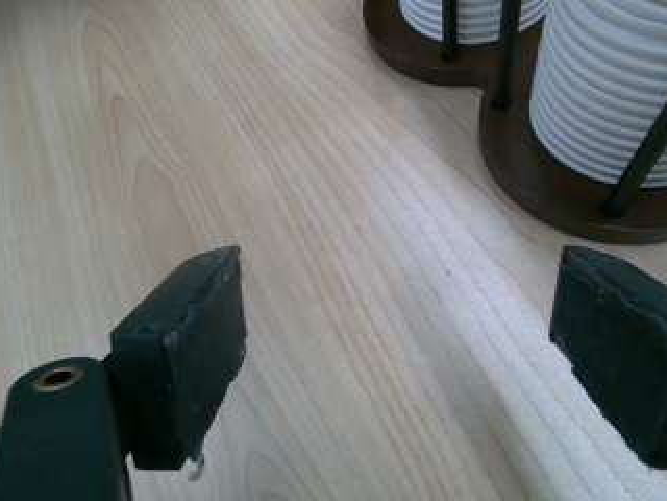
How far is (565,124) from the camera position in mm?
155

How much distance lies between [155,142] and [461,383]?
19.4cm

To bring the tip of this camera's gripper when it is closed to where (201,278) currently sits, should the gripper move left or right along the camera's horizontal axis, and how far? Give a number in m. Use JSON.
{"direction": "left", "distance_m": 0.040}

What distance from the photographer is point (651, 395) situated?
6.6cm

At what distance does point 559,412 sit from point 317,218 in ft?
0.388

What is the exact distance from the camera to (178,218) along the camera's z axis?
21.8 cm

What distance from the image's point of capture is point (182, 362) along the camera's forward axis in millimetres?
70

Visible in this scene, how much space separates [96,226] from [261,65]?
0.396 ft

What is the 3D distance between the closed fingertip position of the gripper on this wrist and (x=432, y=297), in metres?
0.063

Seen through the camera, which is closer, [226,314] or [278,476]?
[226,314]

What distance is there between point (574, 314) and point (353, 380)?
0.304 feet

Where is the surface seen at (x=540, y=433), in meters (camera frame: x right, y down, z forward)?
(0.066, 0.058, 0.140)

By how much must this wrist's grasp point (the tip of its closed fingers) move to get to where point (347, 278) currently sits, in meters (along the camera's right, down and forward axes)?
(-0.010, 0.005, 0.070)

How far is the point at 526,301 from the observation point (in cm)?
16.0

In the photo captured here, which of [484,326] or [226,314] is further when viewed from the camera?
[484,326]

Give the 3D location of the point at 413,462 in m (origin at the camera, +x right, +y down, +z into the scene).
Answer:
(0.026, 0.069, 0.146)

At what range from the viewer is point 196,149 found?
235 mm

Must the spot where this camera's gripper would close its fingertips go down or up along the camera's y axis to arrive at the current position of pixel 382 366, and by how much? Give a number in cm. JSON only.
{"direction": "down", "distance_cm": 3.5}

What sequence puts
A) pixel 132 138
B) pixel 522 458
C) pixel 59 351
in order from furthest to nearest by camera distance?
pixel 132 138, pixel 59 351, pixel 522 458

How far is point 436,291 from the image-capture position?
17.0 cm

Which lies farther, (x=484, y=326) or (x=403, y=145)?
(x=403, y=145)

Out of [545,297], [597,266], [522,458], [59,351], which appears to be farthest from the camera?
[59,351]

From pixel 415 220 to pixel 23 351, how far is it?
178 mm

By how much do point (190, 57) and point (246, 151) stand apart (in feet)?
0.291

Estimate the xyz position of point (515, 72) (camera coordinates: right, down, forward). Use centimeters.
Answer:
(8.0, -7.8, 19.3)

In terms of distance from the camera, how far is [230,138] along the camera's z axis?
0.233 meters

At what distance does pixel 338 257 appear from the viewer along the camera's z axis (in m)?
0.187
